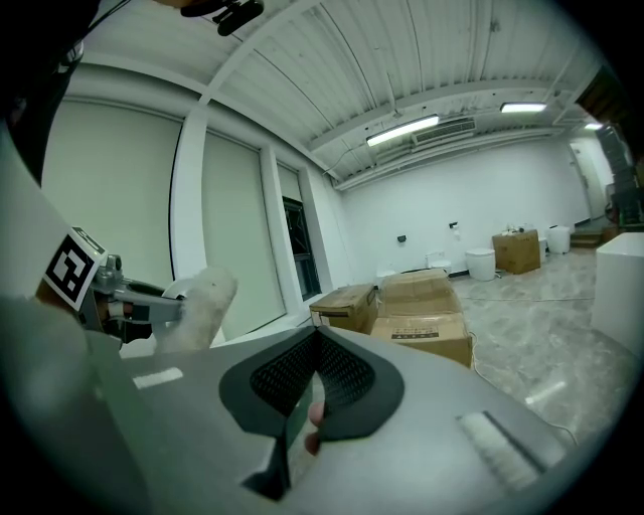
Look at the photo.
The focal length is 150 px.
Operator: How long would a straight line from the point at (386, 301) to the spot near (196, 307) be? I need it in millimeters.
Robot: 1123 millimetres
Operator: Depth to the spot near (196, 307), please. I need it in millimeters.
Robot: 152 millimetres
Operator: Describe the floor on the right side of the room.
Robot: The floor is a shiny, grey surface with a marble-like pattern.
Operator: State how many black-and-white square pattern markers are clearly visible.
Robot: There is one clearly visible black-and-white square marker.
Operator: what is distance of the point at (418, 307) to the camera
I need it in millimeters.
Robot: 883 millimetres
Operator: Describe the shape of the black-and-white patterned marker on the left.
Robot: The marker is square.
